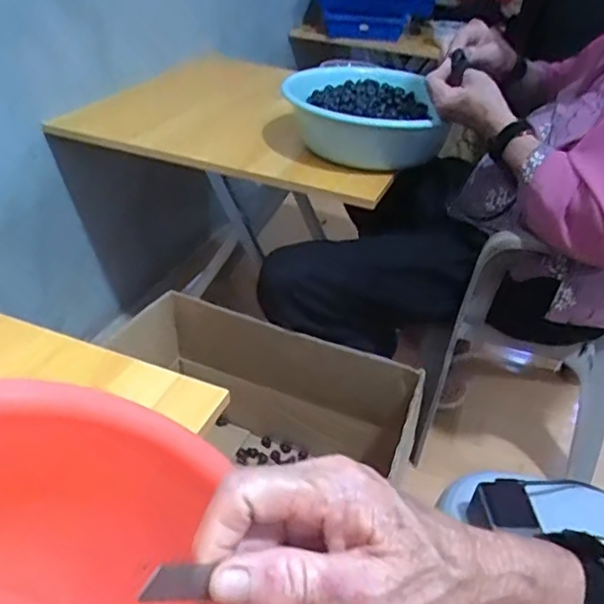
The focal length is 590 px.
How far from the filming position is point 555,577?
0.267m

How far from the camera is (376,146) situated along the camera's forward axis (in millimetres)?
868

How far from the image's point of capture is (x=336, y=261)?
2.838ft

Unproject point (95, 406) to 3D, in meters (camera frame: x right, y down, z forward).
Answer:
(-0.101, 0.051, 0.285)

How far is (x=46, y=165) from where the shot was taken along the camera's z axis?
3.303 feet

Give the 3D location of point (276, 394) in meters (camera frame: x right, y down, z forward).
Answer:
(-0.044, 0.161, 1.021)

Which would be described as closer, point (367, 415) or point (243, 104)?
point (367, 415)

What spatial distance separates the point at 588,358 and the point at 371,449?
384mm

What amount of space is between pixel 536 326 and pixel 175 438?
0.680 meters

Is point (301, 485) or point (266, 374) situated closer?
point (301, 485)

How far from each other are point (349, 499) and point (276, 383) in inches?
30.65

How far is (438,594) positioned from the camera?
22.8 cm

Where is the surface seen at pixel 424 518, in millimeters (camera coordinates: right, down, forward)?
(51, 91, 246)

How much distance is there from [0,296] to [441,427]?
868 mm

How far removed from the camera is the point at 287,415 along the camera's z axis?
1.041 meters

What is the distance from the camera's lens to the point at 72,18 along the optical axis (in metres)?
1.013

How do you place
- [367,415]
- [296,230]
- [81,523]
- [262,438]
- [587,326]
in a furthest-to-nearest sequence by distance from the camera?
[296,230], [262,438], [367,415], [587,326], [81,523]

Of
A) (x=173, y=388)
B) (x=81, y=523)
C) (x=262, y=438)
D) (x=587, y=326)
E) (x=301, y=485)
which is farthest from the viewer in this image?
(x=262, y=438)

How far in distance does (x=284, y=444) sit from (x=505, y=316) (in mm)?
467

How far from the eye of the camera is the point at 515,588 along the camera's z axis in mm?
254

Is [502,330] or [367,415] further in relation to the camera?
[367,415]

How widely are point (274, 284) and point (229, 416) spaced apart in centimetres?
30.1

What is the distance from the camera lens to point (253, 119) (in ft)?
3.631
